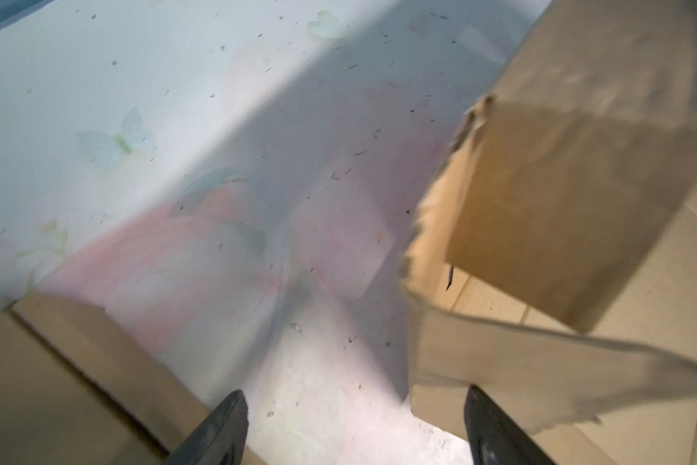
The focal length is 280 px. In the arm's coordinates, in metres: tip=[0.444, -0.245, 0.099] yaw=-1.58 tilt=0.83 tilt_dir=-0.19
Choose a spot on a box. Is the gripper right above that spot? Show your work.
Box: at (73, 398)
Spot straight below the gripper: (322, 376)
Offset right in the image ≈ -0.103 m
Offset up in the image ≈ -0.001 m
Image right, in the arm's axes = (cos(yaw), sin(yaw)) = (cos(-1.58), sin(-1.58)) = (-0.009, -1.000)
Image up, in the arm's axes = (-sin(yaw), cos(yaw)) = (1.000, -0.009)
Move = offset right × image right + offset up × image up = -0.103 × (-0.009, -1.000) + (-0.001) × (1.000, -0.009) = (0.000, 0.103) m
New position = tip + move = (0.444, -0.245) + (0.000, 0.103) = (0.444, -0.142) m
Distance to move = √(0.000² + 0.103²) = 0.103 m
Lined up (within 0.02 m)? 0.103 ≥ 0.02, so no
